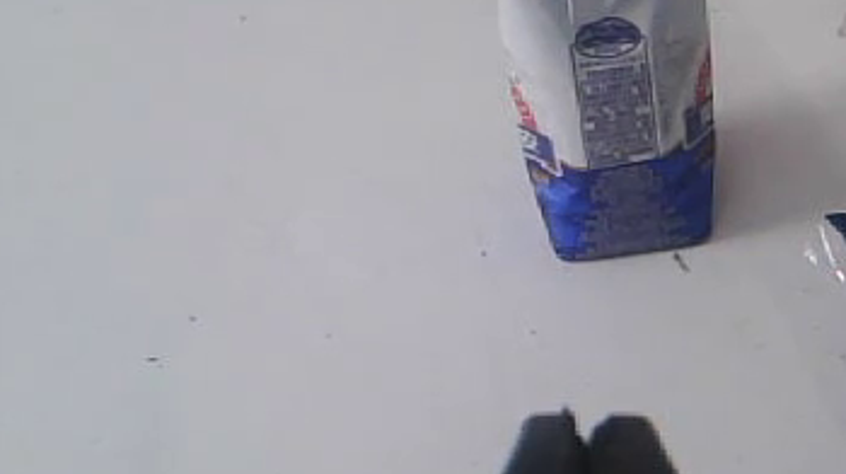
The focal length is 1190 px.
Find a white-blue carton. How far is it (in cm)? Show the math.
Position in the image: (607, 56)
Edge pixels: (507, 60), (709, 40)
Span in the image = √((709 − 507)² + (60 − 40)²) = 203 px
True span ≈ 5.0 cm
Depth = focal length × true span / span in the image = 1190 × 5.0 / 203 = 29.3 cm
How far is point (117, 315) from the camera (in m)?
0.332
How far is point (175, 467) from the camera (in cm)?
29.2
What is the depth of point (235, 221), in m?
0.355
